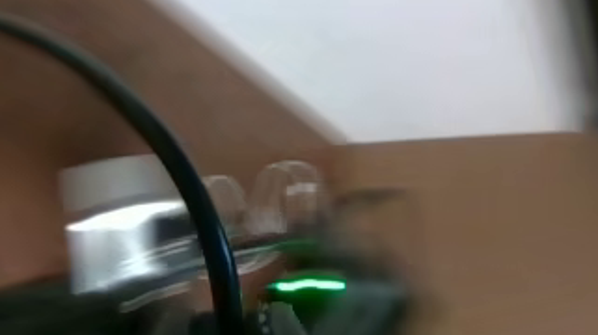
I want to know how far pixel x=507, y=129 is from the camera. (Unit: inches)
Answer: Maybe 37.6 in.
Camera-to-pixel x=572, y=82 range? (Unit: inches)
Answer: About 31.6 in from the camera.
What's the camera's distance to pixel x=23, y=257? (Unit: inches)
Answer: 18.8 in, roughly.
